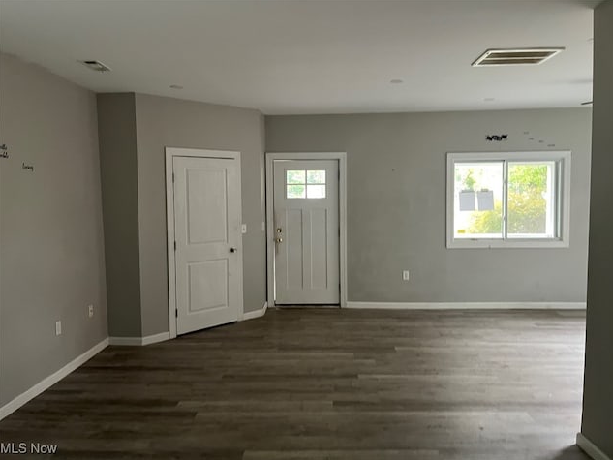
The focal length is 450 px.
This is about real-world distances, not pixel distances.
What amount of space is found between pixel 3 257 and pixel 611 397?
12.3ft

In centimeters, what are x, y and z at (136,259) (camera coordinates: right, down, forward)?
(-168, 29, 441)

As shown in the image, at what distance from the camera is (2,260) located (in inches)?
119

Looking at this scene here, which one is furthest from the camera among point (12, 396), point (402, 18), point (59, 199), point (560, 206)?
point (560, 206)

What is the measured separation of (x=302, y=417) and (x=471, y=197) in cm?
384

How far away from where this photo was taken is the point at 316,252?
585 cm

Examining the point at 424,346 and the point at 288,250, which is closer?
the point at 424,346

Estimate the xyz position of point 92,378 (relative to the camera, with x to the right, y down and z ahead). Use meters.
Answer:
(-1.76, 1.22, 3.67)

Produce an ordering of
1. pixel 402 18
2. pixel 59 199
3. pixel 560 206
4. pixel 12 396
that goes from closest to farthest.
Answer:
pixel 402 18, pixel 12 396, pixel 59 199, pixel 560 206

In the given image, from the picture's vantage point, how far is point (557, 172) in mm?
5617

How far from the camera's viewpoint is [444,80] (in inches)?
160

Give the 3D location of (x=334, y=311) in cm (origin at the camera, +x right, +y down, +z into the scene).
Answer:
(36, 103, 568)

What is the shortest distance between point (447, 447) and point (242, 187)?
139 inches

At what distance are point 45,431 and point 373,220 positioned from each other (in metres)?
4.09

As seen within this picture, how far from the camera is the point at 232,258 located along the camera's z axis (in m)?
5.13

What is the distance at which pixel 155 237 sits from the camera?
178 inches

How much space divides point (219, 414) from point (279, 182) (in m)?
3.36

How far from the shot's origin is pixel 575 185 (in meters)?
5.54

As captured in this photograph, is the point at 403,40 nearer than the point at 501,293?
Yes

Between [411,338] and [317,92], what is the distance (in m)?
2.66

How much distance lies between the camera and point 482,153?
559 centimetres

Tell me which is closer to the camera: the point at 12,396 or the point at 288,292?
the point at 12,396

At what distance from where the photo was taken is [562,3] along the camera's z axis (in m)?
2.40
